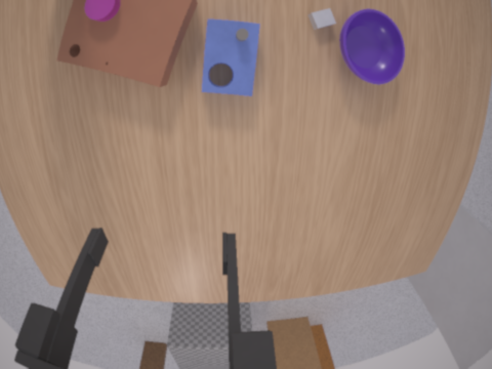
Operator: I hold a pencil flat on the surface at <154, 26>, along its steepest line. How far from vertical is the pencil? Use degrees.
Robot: 90
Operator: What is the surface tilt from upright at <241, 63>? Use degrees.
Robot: 90
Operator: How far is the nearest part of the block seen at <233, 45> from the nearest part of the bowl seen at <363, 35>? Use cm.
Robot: 11
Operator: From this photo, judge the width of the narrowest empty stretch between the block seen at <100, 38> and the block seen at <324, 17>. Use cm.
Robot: 15
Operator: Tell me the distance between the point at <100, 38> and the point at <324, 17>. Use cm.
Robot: 29
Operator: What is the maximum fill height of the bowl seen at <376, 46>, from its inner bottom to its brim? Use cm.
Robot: 3
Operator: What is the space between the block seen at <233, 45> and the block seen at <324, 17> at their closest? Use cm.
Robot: 8
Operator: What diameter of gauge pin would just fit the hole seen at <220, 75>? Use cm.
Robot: 3
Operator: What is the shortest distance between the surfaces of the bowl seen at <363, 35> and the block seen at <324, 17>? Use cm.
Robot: 1
